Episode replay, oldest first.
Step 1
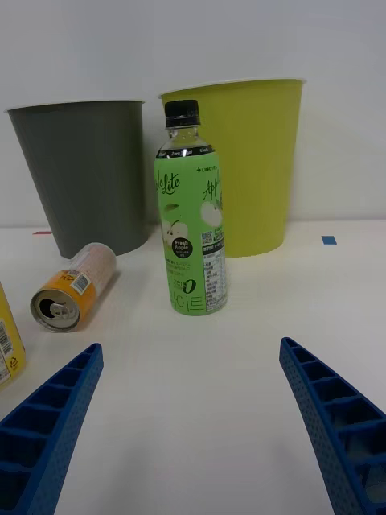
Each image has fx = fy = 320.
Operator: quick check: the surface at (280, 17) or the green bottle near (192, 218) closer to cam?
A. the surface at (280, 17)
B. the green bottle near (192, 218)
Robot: B.
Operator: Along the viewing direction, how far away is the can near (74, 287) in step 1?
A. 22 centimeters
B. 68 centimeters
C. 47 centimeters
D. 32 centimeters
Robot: D.
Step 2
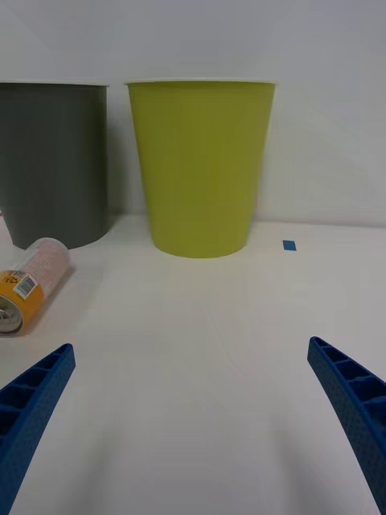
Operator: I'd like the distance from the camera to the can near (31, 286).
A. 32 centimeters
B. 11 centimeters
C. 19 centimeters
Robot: A.
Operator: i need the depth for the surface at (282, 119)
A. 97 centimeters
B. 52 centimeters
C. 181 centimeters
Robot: B.
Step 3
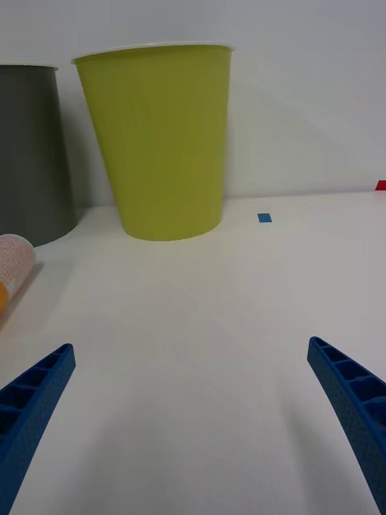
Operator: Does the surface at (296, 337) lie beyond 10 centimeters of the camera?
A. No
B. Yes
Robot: B.
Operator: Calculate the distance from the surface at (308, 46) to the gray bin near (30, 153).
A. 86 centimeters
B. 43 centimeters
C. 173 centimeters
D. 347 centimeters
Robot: B.
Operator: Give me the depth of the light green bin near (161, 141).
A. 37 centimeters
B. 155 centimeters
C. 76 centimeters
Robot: A.
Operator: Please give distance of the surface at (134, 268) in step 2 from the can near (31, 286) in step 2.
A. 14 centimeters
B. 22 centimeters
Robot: A.
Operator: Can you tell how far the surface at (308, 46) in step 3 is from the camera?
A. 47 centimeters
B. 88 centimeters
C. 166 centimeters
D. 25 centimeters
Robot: A.
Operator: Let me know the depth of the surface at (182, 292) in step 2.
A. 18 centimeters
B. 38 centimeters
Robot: B.
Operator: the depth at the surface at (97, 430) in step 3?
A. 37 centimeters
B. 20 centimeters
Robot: B.
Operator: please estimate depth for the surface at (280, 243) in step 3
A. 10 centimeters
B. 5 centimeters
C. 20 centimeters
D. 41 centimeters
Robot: D.
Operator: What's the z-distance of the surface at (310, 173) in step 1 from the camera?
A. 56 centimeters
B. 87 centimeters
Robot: A.
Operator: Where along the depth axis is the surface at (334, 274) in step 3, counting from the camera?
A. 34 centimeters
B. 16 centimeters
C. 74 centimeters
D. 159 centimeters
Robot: A.
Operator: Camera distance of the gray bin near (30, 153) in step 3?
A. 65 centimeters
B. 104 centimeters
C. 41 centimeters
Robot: C.
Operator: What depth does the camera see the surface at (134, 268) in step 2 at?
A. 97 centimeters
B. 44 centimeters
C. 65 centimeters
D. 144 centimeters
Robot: B.
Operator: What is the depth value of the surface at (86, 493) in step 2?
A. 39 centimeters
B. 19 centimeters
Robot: B.
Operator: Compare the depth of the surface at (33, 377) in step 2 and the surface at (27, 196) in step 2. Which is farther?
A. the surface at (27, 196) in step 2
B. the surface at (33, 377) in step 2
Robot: A.
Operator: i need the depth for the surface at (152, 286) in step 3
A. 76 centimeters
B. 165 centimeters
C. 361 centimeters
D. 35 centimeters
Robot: D.
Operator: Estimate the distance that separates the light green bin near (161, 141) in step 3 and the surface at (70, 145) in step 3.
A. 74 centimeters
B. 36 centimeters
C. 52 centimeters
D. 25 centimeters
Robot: D.
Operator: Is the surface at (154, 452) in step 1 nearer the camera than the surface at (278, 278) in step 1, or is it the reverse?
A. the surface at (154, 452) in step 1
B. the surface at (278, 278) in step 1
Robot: A.
